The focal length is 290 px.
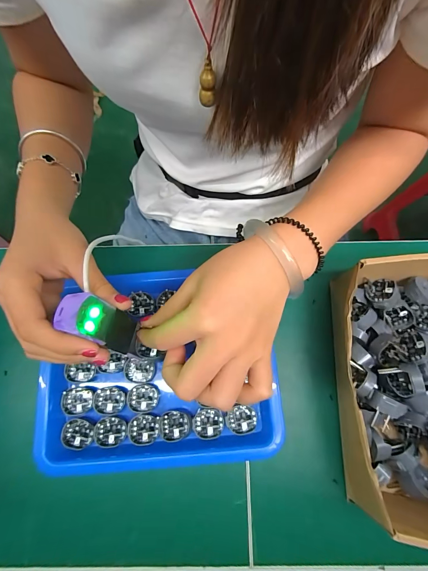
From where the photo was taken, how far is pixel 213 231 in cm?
36.9

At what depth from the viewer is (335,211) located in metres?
0.24

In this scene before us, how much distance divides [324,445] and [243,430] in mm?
79

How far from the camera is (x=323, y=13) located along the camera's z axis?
0.405 feet

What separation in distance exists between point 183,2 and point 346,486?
36.2cm

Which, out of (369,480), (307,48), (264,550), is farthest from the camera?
(264,550)

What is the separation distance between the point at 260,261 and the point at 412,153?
0.17 metres

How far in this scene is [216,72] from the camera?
172 millimetres

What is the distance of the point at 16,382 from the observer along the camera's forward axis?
0.981ft

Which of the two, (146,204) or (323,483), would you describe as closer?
(323,483)

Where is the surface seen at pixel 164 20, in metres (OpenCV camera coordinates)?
(-0.027, -0.143, 0.158)

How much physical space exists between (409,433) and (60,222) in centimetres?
34.5

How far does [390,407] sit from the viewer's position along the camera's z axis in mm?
236

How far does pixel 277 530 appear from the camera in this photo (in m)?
0.26

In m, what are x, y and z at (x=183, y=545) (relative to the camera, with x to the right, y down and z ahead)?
(-0.027, 0.227, 0.255)

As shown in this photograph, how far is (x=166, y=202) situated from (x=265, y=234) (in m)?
0.21

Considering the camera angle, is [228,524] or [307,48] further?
[228,524]

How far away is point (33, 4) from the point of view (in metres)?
0.21

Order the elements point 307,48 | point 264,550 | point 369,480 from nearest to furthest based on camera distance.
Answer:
point 307,48 < point 369,480 < point 264,550

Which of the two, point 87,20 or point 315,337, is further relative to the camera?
point 315,337

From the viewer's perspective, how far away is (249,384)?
189 millimetres

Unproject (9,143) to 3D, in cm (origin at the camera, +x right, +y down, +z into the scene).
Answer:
(-88.8, -61.8, 126.9)

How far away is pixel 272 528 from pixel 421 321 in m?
0.23
